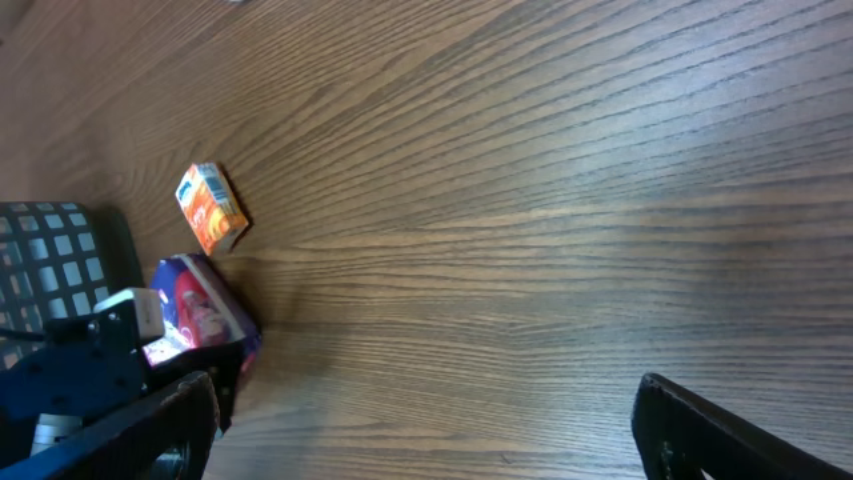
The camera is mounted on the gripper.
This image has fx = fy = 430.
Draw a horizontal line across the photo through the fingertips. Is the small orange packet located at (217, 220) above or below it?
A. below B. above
B
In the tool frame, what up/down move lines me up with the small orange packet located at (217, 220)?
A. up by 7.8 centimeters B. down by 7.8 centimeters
B
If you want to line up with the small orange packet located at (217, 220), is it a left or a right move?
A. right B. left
B
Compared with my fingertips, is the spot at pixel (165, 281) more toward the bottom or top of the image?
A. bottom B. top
B
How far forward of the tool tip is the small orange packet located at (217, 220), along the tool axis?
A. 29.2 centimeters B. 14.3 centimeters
A
